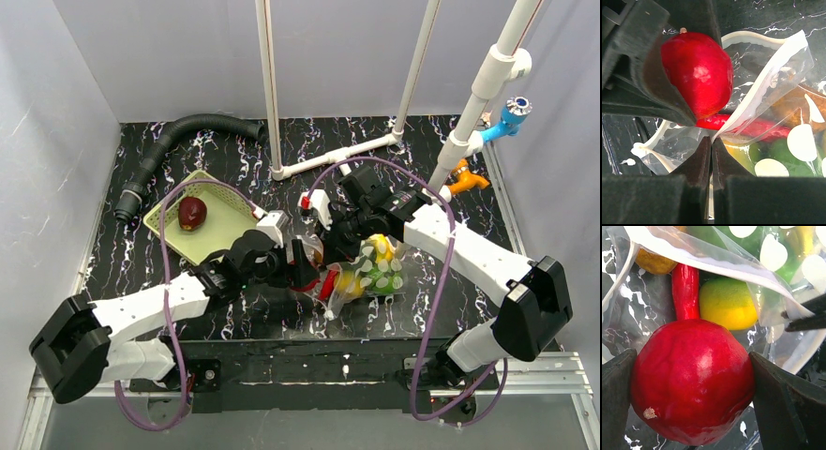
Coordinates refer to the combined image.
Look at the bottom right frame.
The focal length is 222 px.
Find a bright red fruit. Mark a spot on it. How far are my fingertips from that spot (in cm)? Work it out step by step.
Where the fingertips would meet: at (691, 355), depth ≈ 14.9 cm
Bright red fruit: at (692, 383), depth ≈ 10.0 cm
Ahead = object depth - fingertip depth = 10.0 - 14.9 = -4.9 cm
Right of the fingertips ≈ 0.1 cm
Down from the fingertips ≈ 0.7 cm
Straight-line distance = √(ahead² + right² + down²) = √((-4.9)² + 0.1² + 0.7²) = 5.0 cm
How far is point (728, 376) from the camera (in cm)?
10.6
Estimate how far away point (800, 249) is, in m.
0.177
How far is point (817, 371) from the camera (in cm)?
42.4
